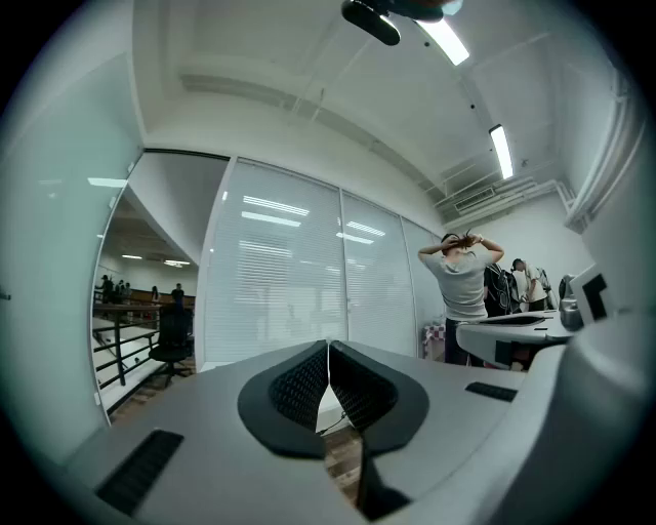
Looking through the camera, the surface at (x=366, y=220) is about 5.8 feet away.
The surface at (x=280, y=282) lies at roughly 3.6 feet from the camera.
The camera is separated from the surface at (x=304, y=336) by 3.6 feet.
